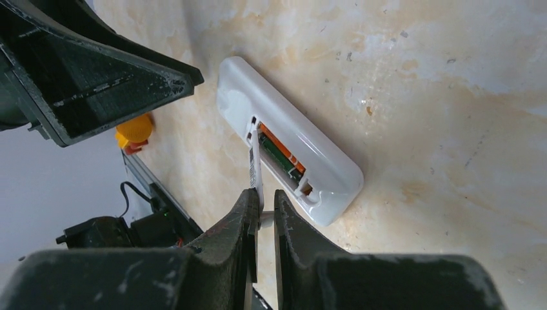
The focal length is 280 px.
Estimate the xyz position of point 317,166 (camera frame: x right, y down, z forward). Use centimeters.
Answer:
(2.4, 0.5, 15.2)

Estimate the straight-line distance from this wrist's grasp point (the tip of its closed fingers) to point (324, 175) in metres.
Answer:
0.033

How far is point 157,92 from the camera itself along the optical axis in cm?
18.0

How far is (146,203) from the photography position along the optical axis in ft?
1.910

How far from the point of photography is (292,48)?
0.545ft

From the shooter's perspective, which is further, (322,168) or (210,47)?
(210,47)

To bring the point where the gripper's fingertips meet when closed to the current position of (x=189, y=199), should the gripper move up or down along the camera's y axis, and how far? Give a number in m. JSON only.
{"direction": "down", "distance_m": 0.041}

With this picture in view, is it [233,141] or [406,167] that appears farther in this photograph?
[233,141]

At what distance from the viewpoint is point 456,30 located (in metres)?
0.102

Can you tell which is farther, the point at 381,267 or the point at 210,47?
the point at 210,47

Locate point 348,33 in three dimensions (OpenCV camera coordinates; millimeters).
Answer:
(37, -60, 136)

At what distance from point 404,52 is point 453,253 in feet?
0.317

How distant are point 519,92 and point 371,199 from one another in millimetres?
82

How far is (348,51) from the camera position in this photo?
5.48 inches

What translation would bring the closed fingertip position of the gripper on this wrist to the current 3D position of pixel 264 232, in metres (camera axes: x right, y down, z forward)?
(-0.004, 0.049, 0.110)

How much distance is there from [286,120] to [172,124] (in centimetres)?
24.1

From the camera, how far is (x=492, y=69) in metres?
0.098

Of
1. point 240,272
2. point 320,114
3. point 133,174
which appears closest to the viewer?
point 240,272

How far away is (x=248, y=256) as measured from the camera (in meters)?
0.090

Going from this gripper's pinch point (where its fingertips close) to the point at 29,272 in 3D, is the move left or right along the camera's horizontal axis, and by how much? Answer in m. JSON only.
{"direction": "left", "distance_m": 0.024}

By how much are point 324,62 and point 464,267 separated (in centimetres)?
13.6

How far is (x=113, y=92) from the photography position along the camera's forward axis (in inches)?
6.84

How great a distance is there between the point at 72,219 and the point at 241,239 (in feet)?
2.454

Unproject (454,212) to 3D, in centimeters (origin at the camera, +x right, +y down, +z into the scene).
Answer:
(8.1, 2.5, 12.3)

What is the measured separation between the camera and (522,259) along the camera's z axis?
0.356 ft

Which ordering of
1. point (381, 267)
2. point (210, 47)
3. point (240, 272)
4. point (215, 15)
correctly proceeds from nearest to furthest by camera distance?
point (381, 267), point (240, 272), point (215, 15), point (210, 47)

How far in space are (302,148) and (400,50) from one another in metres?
0.068
